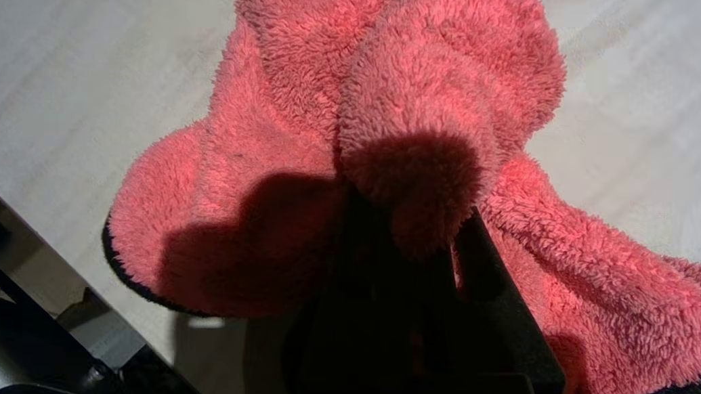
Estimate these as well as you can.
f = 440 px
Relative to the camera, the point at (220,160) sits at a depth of 12 centimeters.
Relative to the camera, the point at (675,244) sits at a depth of 13 centimeters.
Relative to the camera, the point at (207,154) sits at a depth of 12 centimeters.
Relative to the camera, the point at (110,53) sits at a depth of 16 centimeters.
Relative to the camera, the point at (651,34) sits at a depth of 14 centimeters.
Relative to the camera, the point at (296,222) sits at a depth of 12 centimeters.
